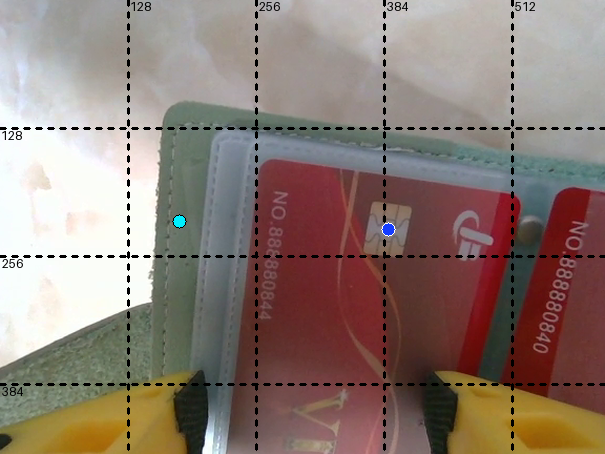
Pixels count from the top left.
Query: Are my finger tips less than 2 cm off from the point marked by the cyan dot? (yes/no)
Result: no
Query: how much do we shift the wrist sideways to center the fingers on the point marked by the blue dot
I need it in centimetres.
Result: right: 1.4 cm
